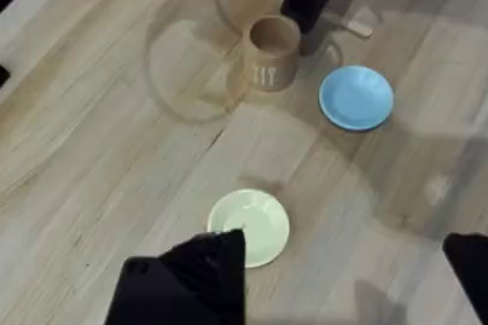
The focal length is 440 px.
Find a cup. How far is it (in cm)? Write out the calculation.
Pixel: (272, 33)
Opposite edges: (272, 15), (272, 91)
Size in pixels = 91 − 15 = 76 px
Physical size ≈ 7.6 cm
Depth = focal length × physical size / size in pixels = 440 × 7.6 / 76 = 44.0 cm
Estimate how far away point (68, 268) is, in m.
0.425
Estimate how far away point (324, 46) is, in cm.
50.6
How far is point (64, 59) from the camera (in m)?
0.506
